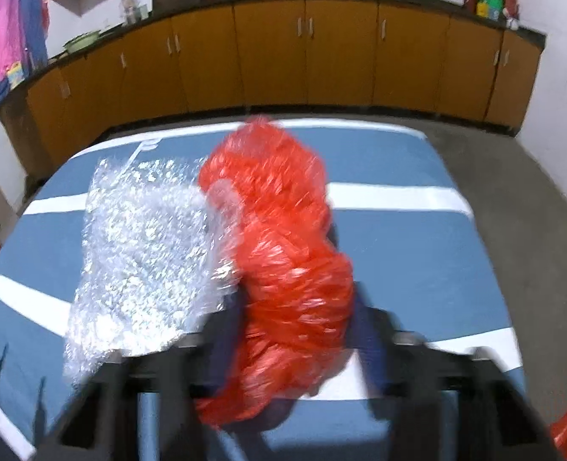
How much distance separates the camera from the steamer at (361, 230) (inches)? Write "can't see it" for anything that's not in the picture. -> can't see it
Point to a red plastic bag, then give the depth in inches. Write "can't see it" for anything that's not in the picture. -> (294, 271), 3.7 inches
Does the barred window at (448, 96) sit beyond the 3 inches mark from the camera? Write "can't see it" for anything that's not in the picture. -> can't see it
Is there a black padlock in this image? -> No
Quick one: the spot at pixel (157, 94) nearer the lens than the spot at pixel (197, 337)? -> No
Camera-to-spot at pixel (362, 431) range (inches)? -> 3.6 inches
